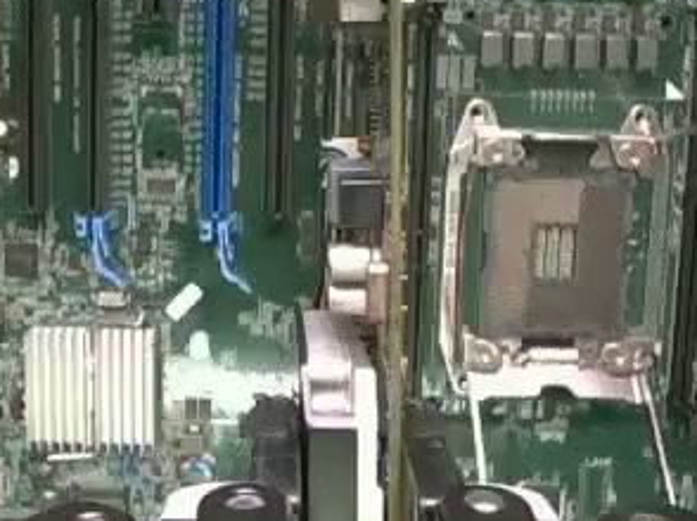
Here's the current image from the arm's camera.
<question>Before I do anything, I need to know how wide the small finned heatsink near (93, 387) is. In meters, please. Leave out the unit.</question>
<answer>0.046</answer>
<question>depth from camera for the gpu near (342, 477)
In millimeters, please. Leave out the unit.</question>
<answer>132</answer>
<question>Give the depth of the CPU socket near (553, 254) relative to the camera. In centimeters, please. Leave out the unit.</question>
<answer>32.1</answer>
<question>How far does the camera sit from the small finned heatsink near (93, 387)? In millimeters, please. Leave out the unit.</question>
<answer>321</answer>
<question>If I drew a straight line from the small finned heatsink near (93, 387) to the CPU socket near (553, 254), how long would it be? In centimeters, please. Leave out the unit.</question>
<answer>16.5</answer>
